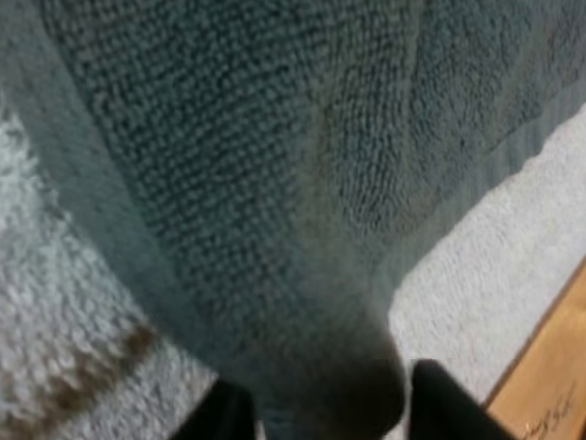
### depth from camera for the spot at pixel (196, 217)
about 8.9 cm

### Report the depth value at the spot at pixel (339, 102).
about 10.7 cm

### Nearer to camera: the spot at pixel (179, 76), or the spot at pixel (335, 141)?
the spot at pixel (179, 76)

